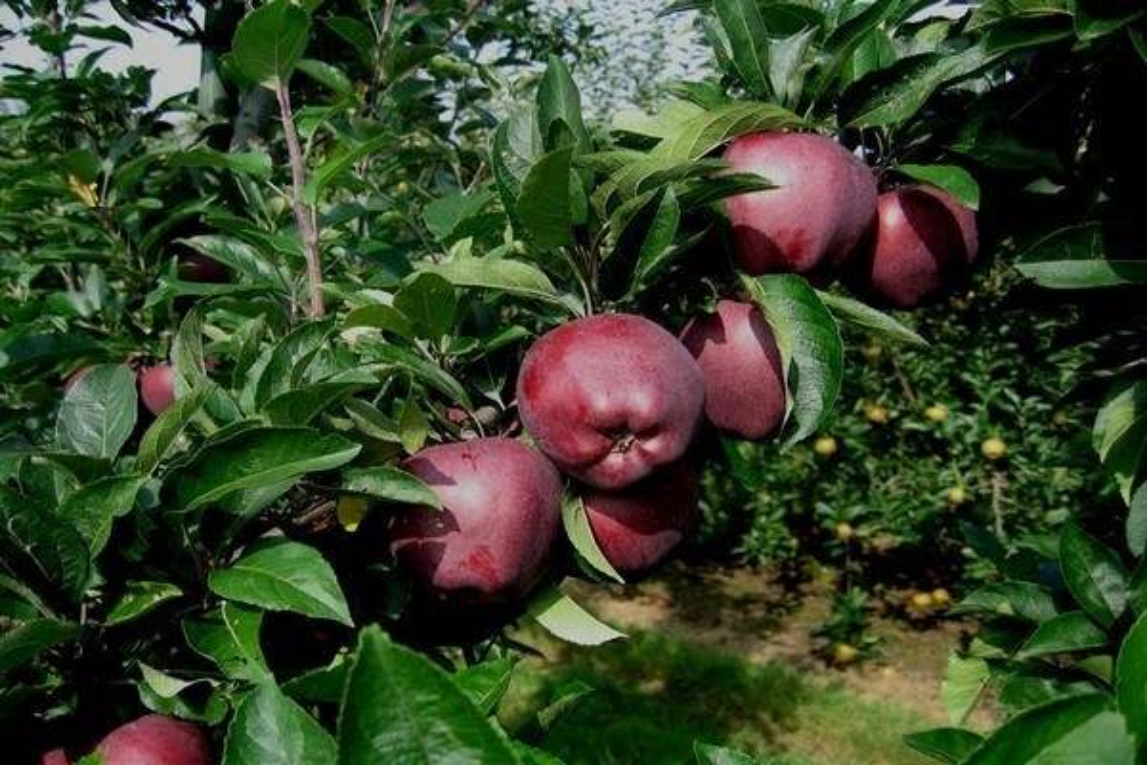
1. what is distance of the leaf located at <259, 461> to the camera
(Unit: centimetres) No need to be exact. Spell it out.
sixty-two centimetres
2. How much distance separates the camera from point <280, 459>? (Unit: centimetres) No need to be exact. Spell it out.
sixty-two centimetres
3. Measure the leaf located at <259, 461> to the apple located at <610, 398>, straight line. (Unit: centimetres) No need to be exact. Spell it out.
fifteen centimetres
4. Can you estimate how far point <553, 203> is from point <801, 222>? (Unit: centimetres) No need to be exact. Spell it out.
twelve centimetres
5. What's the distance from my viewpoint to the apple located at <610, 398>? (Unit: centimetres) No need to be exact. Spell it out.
sixty-six centimetres
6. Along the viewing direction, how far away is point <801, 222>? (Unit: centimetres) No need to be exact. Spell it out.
seventy centimetres
